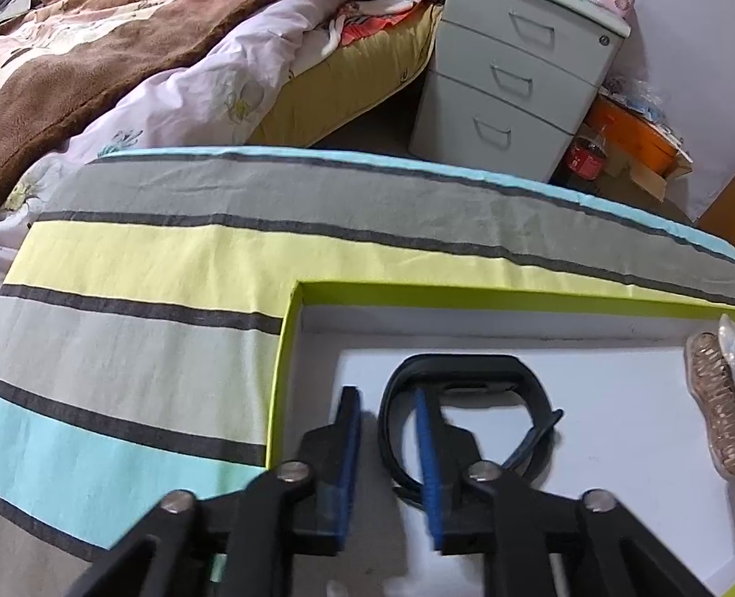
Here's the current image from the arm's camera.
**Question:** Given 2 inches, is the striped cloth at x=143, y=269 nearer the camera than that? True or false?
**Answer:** False.

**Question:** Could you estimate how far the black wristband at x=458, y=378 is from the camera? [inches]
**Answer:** ~5.0 inches.

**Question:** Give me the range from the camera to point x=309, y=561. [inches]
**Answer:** ~3.9 inches.

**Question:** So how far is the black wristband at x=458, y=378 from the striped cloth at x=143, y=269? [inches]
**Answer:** ~5.5 inches.

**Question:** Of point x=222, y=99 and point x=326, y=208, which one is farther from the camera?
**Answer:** Point x=222, y=99.

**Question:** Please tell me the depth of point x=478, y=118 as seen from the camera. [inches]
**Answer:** ~32.3 inches.

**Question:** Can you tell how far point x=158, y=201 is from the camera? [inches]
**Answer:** ~6.9 inches.

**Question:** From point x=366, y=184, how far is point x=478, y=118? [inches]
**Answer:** ~30.4 inches.

